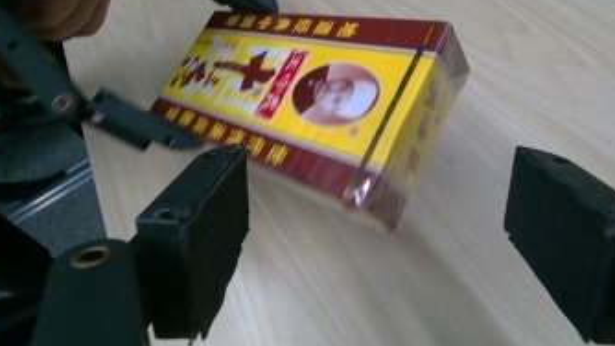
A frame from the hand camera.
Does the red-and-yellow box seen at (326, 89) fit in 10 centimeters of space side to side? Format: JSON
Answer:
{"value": true}
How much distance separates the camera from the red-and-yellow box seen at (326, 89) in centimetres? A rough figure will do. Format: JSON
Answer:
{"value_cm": 12}
